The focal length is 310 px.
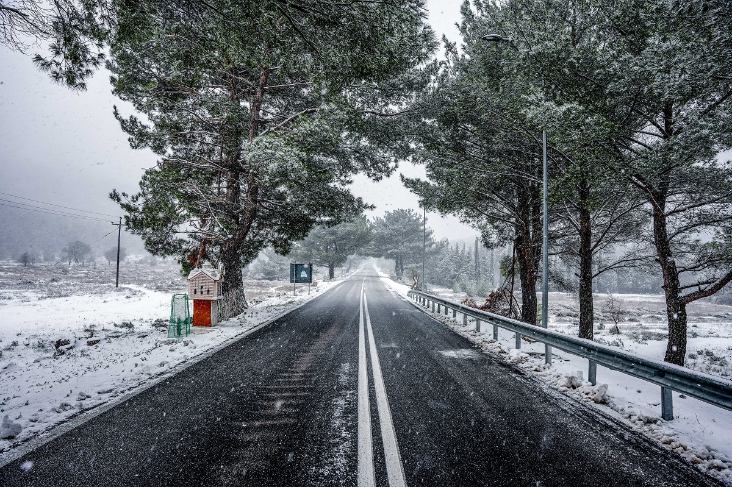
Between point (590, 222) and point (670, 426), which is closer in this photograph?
point (670, 426)

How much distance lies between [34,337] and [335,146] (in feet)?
38.3

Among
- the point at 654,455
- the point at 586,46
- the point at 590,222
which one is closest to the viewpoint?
the point at 654,455

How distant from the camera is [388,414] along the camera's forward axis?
386cm

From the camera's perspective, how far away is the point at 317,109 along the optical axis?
31.3 feet

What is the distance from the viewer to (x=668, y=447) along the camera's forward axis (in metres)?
3.21

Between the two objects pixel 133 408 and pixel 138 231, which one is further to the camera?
pixel 138 231

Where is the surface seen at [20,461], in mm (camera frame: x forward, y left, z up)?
(2805, 3142, -1980)

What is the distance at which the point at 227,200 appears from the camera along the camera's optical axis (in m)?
11.3

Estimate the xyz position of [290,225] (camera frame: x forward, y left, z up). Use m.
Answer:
(13.11, 3.23, 0.75)

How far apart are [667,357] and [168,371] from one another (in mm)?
12229

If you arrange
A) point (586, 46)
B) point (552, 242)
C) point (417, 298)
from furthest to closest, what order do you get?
point (417, 298) → point (552, 242) → point (586, 46)

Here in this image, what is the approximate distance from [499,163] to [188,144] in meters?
12.2

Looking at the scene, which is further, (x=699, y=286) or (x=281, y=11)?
(x=699, y=286)

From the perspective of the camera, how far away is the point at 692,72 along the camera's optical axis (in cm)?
573

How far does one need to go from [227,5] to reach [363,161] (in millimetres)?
8031

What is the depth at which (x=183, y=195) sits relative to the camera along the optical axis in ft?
33.4

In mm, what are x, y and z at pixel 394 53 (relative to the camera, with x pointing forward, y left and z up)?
(5453, -501, 3354)

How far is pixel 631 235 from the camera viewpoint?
12094 millimetres

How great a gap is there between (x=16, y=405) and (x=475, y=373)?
6699 millimetres

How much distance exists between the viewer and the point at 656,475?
8.96 ft

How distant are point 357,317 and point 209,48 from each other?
9.76 m

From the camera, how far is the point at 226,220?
40.2ft
